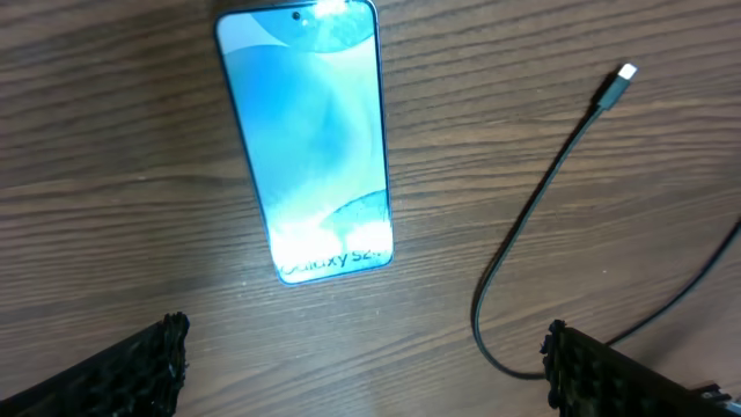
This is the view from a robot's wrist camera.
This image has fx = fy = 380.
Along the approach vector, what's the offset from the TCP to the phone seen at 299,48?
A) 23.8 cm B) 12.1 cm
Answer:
B
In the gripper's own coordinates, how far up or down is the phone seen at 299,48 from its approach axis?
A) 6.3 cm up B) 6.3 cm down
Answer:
A
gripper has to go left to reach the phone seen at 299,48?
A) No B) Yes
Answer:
B
